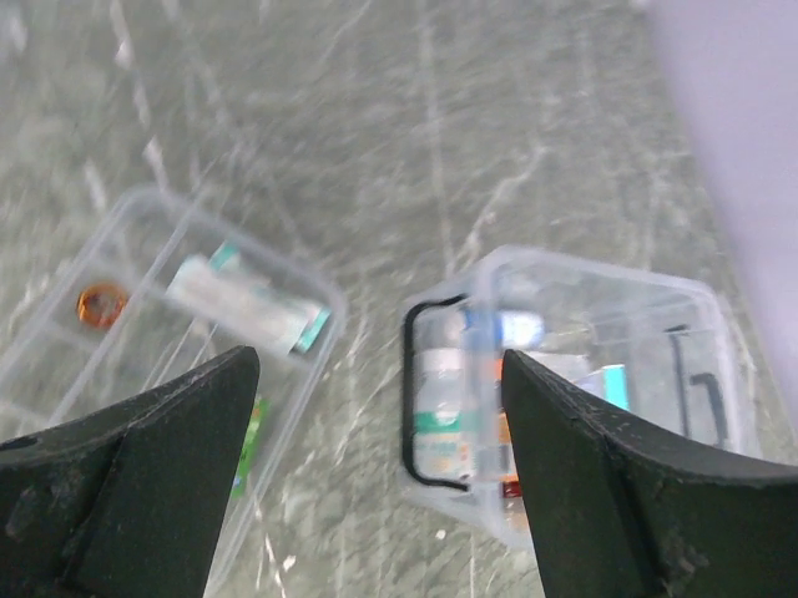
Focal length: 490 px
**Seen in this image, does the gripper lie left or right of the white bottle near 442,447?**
left

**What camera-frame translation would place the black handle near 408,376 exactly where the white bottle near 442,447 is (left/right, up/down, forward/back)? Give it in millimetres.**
right by 21, then down by 41, then back by 46

